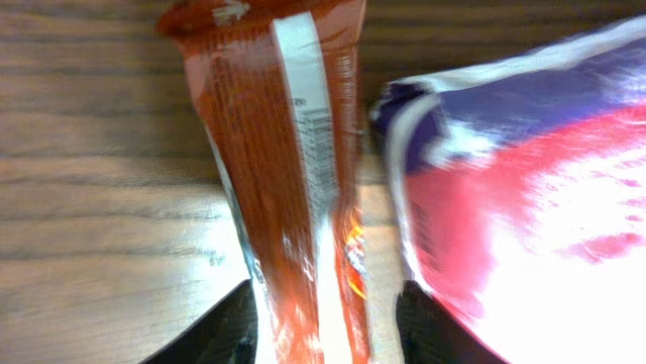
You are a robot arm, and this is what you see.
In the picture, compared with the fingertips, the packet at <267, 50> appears higher.
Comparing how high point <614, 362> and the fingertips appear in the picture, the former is lower.
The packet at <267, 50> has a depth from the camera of 0.069 metres.
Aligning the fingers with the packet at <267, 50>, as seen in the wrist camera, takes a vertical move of 0.067 metres up.
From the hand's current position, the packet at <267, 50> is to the left.
